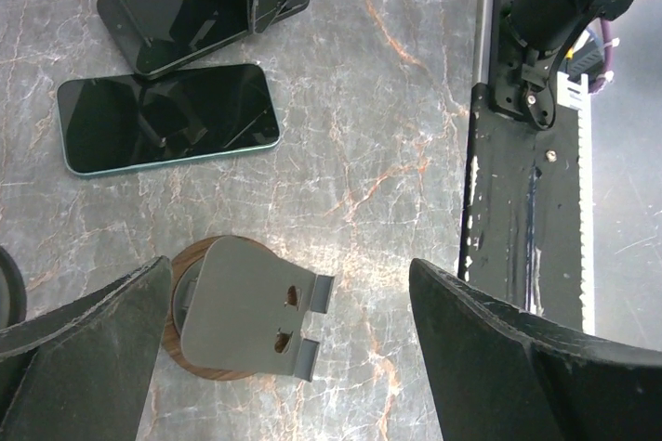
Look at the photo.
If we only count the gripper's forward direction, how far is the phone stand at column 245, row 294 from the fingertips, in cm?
Around 2.9 centimeters to go.

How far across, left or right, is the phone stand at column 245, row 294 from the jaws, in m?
0.026 meters to the left, roughly.

